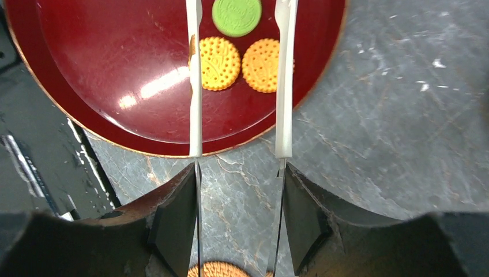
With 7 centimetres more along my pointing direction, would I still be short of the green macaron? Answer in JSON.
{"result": true}

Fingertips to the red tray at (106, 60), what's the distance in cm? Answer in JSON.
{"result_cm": 18.8}

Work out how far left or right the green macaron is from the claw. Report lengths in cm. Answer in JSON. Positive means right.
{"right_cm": -0.5}

